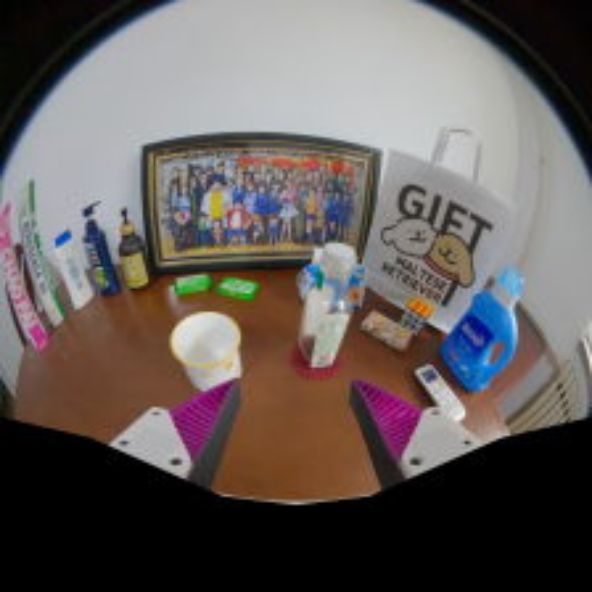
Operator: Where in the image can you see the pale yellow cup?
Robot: (207, 347)
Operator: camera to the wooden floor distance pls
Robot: not in frame
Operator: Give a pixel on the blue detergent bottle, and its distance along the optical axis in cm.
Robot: (487, 331), 29.1 cm
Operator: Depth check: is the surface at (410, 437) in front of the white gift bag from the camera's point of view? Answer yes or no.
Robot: yes
